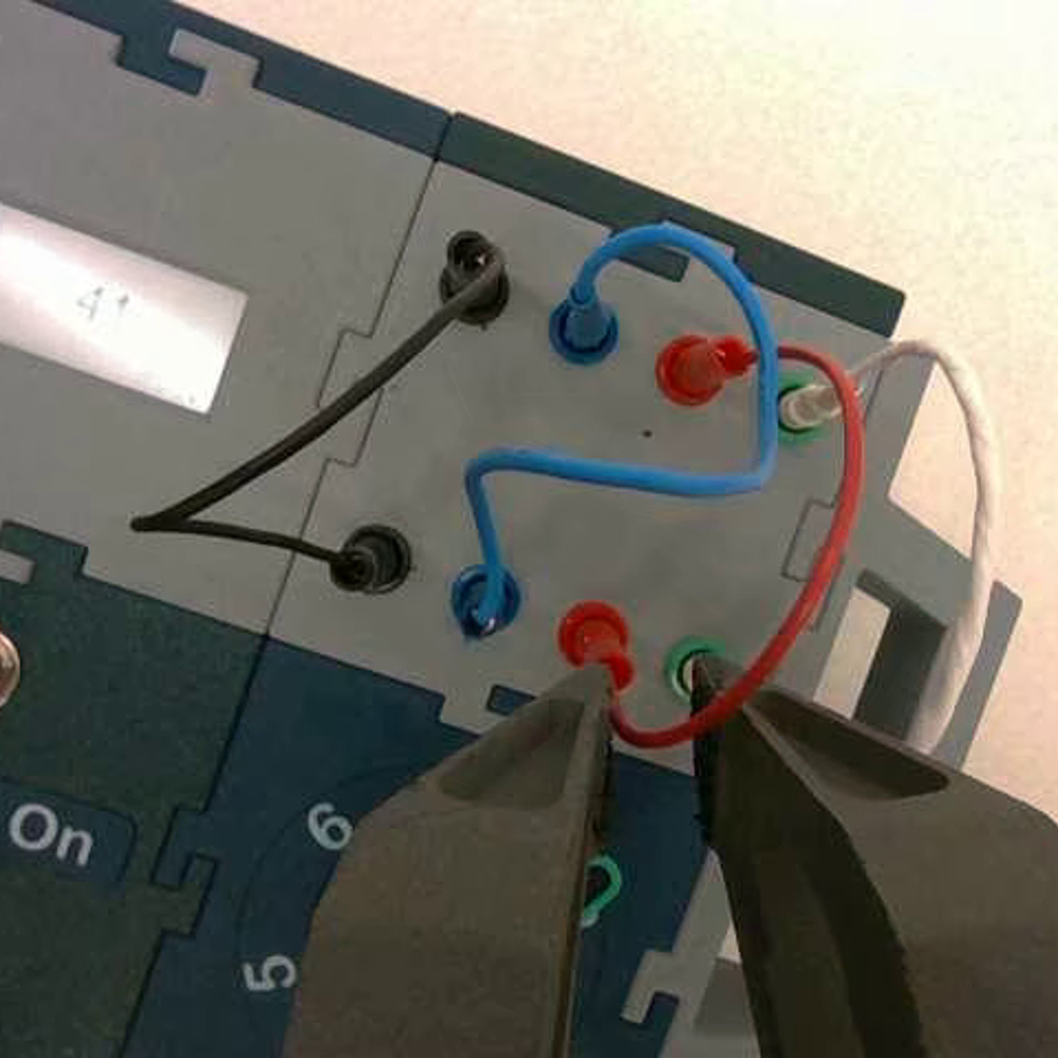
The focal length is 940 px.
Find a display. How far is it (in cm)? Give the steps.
Pixel: (104, 305)
Edge pixels: (80, 370), (123, 250)
Apparent size = √((123 - 80)² + (370 - 250)²) = 127 px
Real size ≈ 2.5 cm
Depth = focal length · real size / apparent size = 940 · 2.5 / 127 = 18.5 cm
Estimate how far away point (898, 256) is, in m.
0.29
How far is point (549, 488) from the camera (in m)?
0.19
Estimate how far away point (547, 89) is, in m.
0.28
